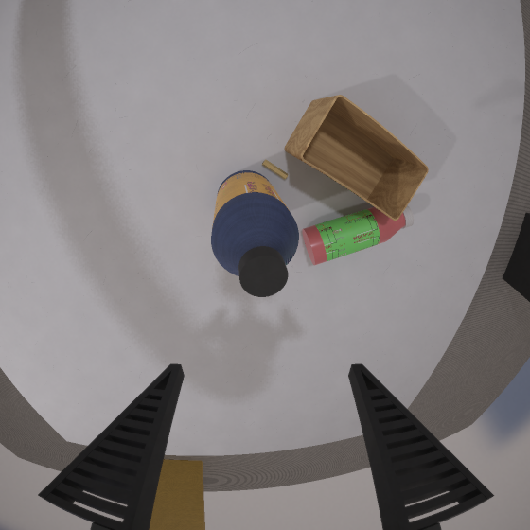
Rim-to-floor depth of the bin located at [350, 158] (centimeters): 7.4
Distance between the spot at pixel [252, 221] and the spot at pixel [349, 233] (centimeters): 16.4
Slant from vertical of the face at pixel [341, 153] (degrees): 90
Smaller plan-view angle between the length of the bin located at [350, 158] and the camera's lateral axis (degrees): 29
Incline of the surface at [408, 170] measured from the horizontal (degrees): 90
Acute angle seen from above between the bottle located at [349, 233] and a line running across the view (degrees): 16
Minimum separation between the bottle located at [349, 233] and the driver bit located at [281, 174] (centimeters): 6.4
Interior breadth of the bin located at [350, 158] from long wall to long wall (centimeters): 6.9
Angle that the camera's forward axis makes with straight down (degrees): 31
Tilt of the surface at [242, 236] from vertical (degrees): 32
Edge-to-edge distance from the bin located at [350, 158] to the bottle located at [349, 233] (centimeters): 0.4
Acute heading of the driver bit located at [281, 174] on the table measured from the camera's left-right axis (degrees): 34
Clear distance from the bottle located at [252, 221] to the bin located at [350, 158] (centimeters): 3.8
